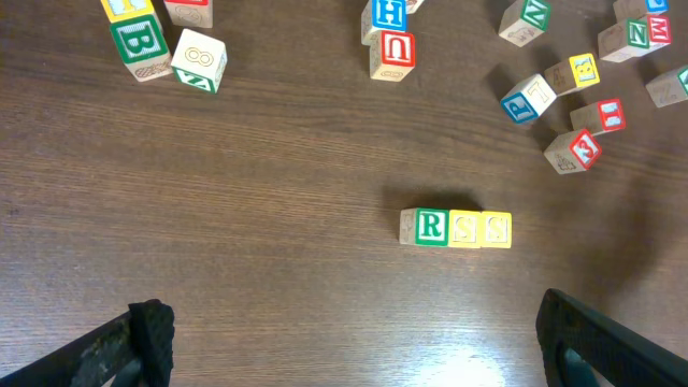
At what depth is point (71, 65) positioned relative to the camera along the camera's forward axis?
0.839ft

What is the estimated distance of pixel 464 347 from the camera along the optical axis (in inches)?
12.38

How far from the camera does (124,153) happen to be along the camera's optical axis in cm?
25.9

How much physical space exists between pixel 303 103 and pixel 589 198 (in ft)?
1.023

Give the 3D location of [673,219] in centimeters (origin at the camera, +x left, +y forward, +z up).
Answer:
(-37.3, 39.2, -2.9)

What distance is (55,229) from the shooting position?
0.801ft

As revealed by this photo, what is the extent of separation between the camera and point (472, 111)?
1.109 ft

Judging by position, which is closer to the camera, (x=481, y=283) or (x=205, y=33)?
(x=205, y=33)

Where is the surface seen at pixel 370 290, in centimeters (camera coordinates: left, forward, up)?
(-2.2, 29.7, -8.2)

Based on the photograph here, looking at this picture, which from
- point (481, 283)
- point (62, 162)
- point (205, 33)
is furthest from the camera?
point (481, 283)

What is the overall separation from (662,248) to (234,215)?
0.455m

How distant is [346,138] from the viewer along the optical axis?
30.4 cm

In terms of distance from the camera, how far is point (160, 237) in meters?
0.261

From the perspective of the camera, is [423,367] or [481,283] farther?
[481,283]

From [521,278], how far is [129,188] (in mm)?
351

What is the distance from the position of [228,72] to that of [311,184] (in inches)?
4.46

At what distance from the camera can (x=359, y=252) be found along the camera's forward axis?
29.8 centimetres

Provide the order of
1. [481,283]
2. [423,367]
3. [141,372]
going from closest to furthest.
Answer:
[141,372] → [423,367] → [481,283]

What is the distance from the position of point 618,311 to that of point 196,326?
412 mm

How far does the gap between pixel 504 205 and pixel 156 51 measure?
32.2 centimetres

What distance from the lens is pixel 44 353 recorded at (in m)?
0.236

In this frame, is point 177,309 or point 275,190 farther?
point 275,190

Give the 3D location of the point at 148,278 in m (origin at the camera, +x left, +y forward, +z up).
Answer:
(0.145, 0.256, -0.063)
